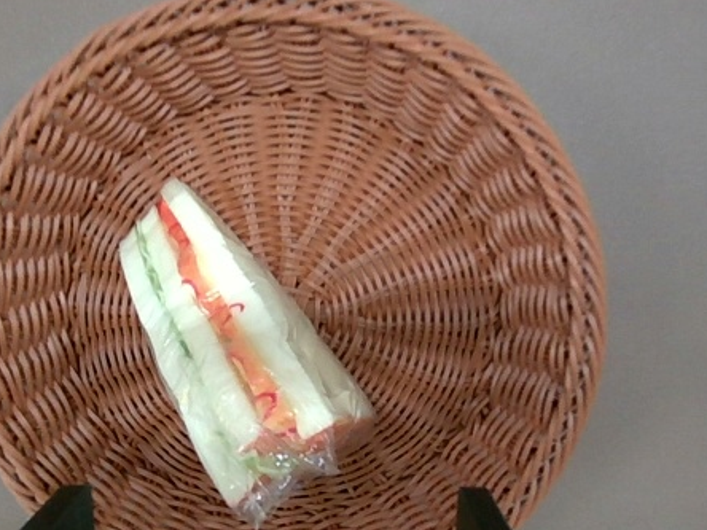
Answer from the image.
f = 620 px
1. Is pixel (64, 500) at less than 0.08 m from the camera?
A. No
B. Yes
A
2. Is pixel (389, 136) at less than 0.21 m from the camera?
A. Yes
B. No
B
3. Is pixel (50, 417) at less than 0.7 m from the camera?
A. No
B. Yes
B
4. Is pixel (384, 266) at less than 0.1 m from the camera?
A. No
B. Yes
A
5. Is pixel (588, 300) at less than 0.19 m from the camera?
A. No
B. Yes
A
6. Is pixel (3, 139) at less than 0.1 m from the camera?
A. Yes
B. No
B
